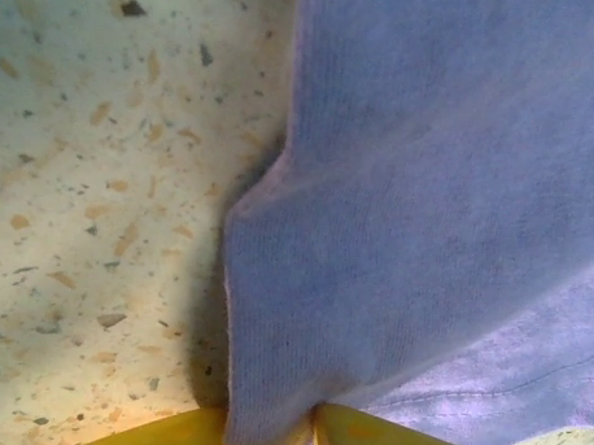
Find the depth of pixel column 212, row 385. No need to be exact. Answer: Around 0.08 m.
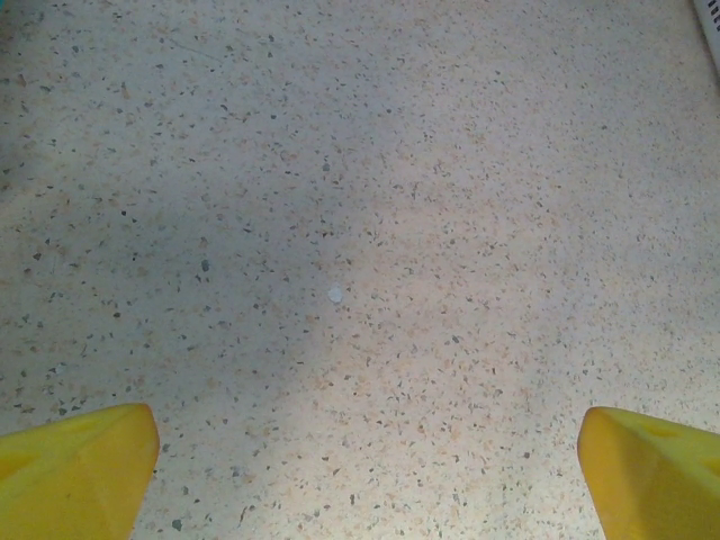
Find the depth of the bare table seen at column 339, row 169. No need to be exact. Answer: Around 0.24 m.
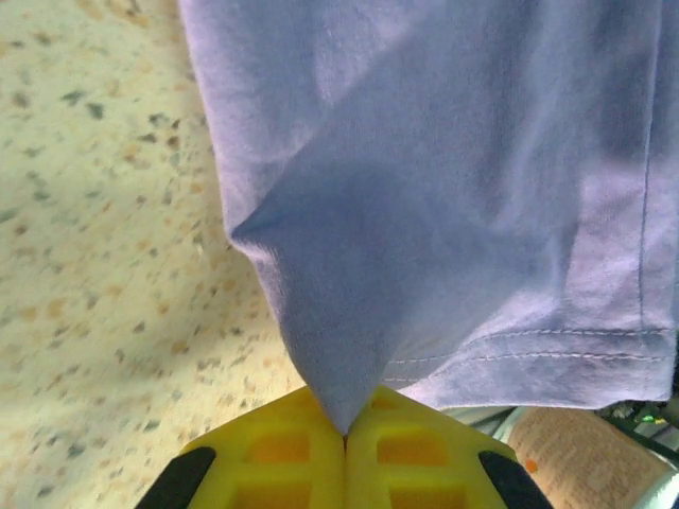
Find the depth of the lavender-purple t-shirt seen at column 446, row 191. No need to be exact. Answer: Around 0.10 m.
